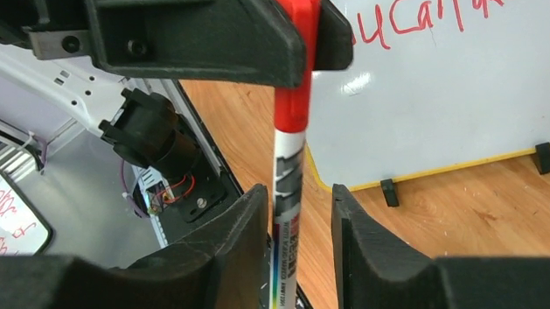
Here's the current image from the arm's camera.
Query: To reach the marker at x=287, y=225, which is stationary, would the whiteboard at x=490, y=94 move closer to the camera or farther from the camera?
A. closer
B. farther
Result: A. closer
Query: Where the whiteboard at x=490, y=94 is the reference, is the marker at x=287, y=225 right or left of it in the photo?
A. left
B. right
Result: A. left
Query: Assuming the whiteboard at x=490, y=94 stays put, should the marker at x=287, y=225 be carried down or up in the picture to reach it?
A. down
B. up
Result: B. up
